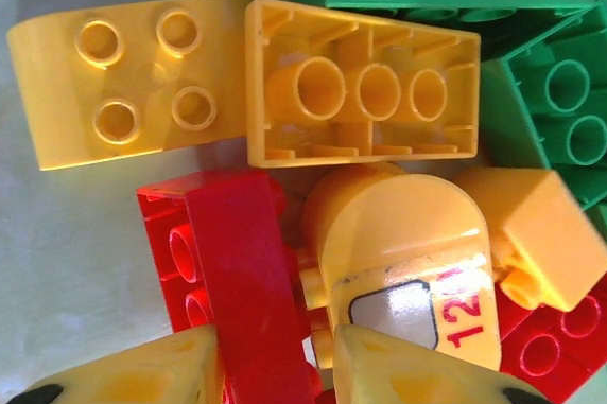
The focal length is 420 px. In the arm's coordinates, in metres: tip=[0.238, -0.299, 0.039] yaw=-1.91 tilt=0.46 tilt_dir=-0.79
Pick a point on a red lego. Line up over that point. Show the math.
Red lego: at (211, 221)
Where the gripper would land: (278, 318)
Offset right in the picture ~ -0.015 m
Offset up in the picture ~ 0.024 m
Picture right, in the arm's axes = (cos(yaw), sin(yaw)) = (cos(-1.91), sin(-1.91)) = (-0.333, -0.943)
Picture up, in the arm's axes = (-sin(yaw), cos(yaw)) = (0.943, -0.333)
Move = offset right * picture right + offset up * picture up = -0.015 * (-0.333, -0.943) + 0.024 * (0.943, -0.333) = (0.028, 0.006) m
Target = tip + move = (0.238, -0.299) + (0.028, 0.006) = (0.266, -0.293) m
Length of the move = sqrt(0.028**2 + 0.006**2) = 0.029 m
Lined up before moving (within 0.02 m)? 0.029 >= 0.02, so no
